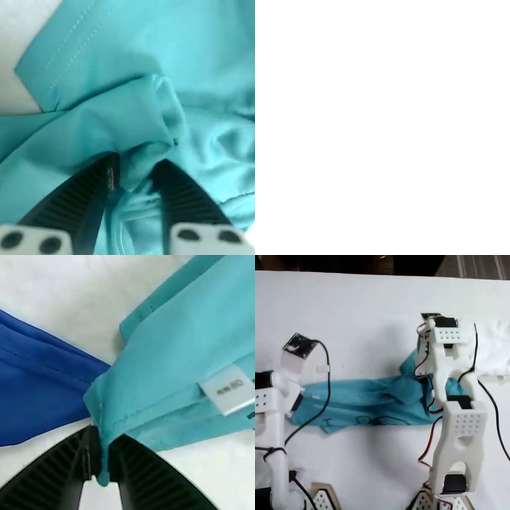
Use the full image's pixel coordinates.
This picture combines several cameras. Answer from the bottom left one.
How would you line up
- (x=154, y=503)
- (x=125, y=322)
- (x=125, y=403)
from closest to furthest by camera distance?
(x=154, y=503), (x=125, y=403), (x=125, y=322)

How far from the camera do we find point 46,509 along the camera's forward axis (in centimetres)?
8.8

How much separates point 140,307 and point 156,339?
0.139ft

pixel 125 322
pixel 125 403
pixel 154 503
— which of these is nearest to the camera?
pixel 154 503

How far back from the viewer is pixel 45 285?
17.8 cm

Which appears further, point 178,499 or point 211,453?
point 211,453

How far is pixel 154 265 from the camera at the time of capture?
170mm

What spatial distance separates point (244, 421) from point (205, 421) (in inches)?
0.73

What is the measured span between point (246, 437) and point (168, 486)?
0.100 meters

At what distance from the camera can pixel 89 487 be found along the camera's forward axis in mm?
200

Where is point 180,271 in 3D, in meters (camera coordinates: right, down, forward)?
(0.025, -0.053, 0.165)

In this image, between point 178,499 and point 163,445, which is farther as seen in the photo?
point 163,445

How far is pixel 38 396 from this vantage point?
7.13 inches

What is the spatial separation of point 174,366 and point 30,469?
6.4 cm

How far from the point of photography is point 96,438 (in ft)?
0.436

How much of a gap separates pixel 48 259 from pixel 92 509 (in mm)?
144

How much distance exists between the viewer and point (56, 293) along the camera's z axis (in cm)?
17.8

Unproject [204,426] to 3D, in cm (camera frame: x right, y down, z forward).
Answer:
(3.9, 2.2, 17.1)

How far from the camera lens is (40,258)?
17.5 centimetres

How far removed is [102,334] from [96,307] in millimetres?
14

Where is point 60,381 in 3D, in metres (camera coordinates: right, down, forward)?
(-0.036, 0.000, 0.180)

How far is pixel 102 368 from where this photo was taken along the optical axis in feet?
0.587

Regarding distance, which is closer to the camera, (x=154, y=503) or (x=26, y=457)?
(x=154, y=503)
